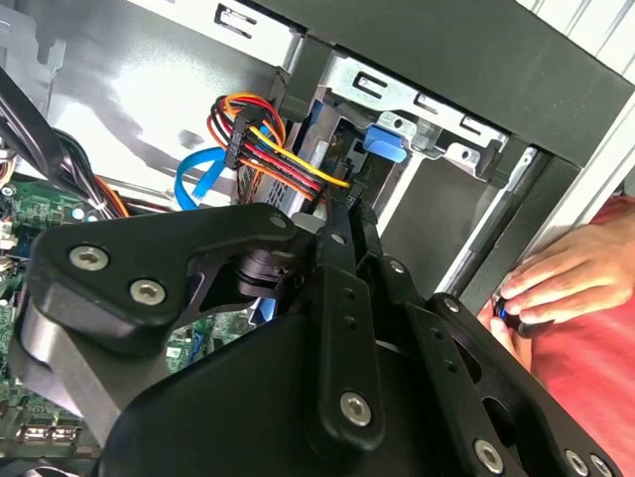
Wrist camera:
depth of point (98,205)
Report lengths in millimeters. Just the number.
221
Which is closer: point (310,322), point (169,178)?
point (310,322)
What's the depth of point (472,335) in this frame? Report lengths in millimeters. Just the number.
110
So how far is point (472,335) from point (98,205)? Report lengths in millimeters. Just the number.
206
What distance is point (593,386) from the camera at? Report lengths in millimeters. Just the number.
514
